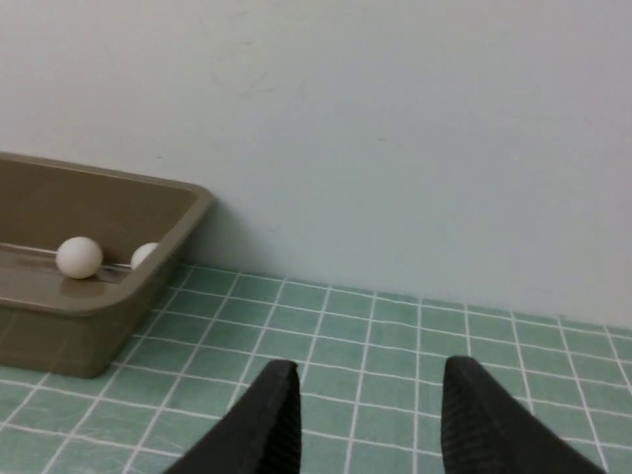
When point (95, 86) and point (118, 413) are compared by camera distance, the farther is point (95, 86).
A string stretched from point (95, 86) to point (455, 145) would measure 12.8 inches.
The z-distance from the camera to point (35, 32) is 21.0 inches.
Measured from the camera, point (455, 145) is 20.5 inches away.
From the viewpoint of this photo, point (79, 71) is 21.5 inches away.
